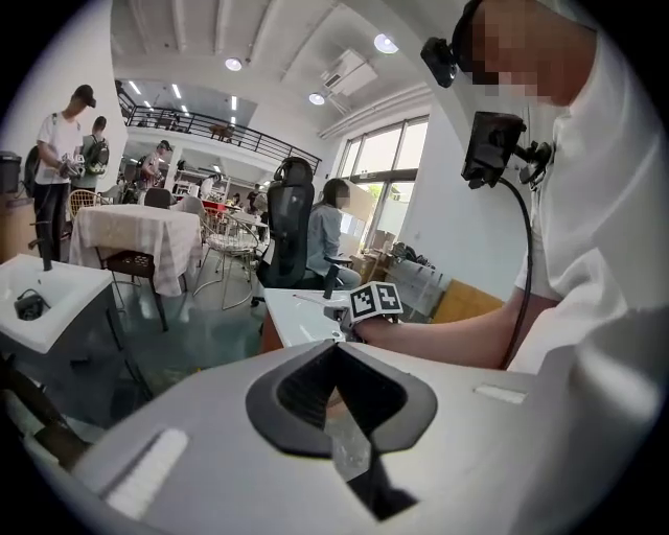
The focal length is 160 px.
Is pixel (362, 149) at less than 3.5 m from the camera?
nope

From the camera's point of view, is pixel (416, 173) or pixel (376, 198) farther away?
pixel (376, 198)

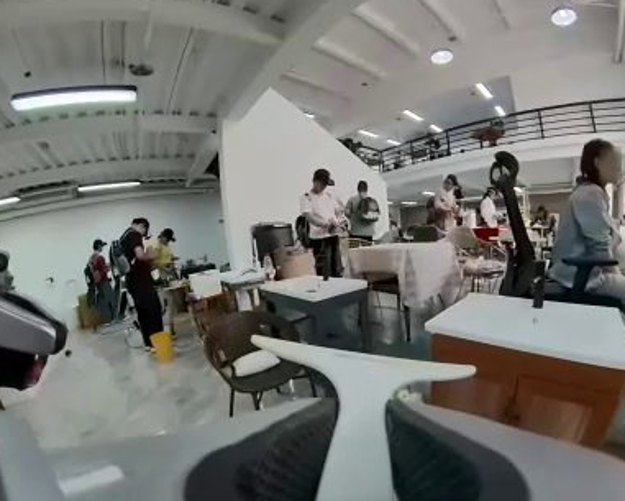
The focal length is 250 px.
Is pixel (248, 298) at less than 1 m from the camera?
nope

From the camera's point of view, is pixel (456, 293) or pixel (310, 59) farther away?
pixel (310, 59)

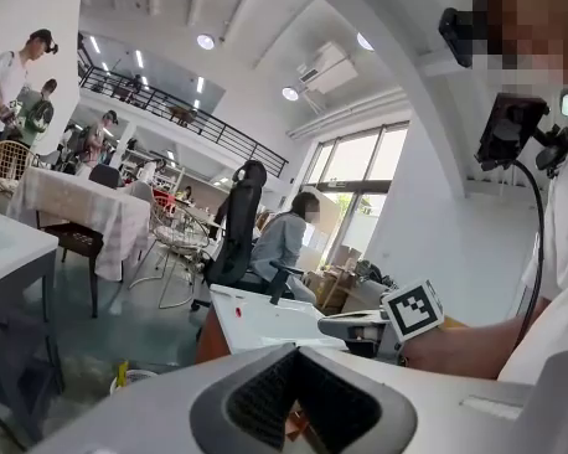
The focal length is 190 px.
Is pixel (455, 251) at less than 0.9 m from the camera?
nope

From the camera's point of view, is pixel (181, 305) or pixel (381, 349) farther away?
pixel (181, 305)

